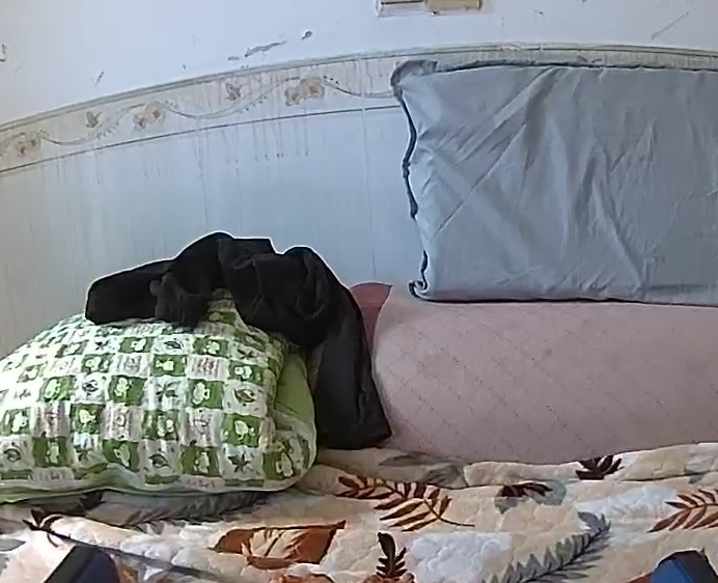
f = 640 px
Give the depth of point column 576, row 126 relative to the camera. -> ~886mm.
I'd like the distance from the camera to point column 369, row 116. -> ~1046mm.
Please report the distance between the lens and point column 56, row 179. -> ~1181mm.
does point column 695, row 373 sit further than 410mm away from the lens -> Yes.
